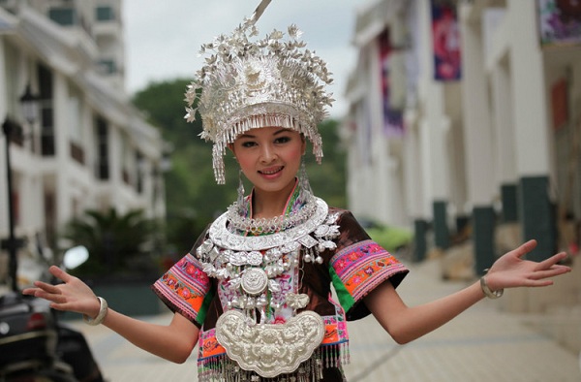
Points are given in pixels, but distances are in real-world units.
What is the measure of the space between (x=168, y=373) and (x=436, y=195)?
18698mm

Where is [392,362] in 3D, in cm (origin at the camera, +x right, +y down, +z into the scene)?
(105, 176, 1064)

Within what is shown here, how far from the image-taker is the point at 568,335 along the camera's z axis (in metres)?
10.7

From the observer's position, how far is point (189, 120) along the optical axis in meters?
3.92

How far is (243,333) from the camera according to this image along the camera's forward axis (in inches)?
138

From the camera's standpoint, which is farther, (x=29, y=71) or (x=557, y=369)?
(x=29, y=71)

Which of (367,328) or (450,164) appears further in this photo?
(450,164)

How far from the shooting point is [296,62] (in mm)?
3828

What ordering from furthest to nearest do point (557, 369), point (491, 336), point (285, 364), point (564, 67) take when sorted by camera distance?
1. point (564, 67)
2. point (491, 336)
3. point (557, 369)
4. point (285, 364)

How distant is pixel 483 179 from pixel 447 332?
292 inches

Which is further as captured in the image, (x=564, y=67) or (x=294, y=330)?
(x=564, y=67)

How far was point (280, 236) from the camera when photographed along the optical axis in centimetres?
367

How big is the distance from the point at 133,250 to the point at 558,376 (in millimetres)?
12966

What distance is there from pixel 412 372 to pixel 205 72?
21.5ft

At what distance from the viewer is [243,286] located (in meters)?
3.59

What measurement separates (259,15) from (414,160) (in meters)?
33.3

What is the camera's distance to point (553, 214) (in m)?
14.9

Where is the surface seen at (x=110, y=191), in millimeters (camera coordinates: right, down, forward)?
(-6888, 19, 39625)

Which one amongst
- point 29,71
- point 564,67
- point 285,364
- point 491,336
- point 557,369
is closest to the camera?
point 285,364

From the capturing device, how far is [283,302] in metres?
3.58

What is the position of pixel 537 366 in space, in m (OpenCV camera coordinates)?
(2.32, 1.65, 9.70)

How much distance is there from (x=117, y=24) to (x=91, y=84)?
10.3 meters

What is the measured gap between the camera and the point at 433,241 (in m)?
29.9
